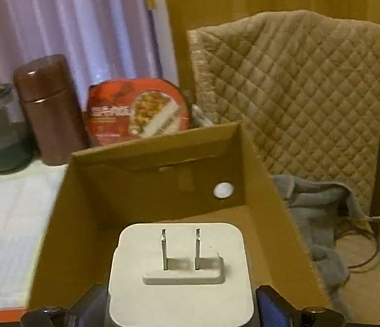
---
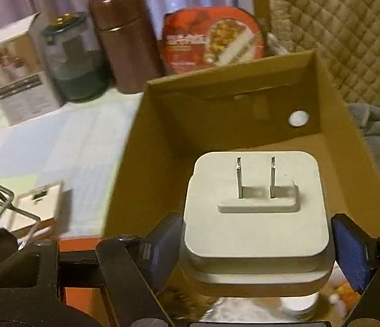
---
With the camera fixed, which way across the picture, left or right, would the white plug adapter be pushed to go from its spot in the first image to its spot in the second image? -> right
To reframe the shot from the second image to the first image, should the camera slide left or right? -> right
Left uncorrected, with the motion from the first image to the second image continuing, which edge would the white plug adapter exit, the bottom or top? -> top
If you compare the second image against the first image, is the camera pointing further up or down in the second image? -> down
